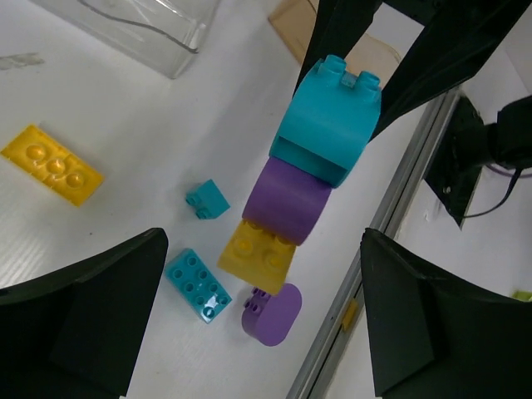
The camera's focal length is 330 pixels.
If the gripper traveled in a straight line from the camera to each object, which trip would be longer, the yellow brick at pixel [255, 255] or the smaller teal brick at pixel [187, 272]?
the smaller teal brick
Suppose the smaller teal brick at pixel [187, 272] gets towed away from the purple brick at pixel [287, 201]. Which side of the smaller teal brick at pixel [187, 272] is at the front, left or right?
left
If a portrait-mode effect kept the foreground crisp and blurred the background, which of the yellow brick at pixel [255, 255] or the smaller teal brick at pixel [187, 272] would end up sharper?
the yellow brick
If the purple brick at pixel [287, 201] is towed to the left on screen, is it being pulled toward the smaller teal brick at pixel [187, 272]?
yes
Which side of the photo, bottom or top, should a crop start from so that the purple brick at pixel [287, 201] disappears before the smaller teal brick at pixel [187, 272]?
top
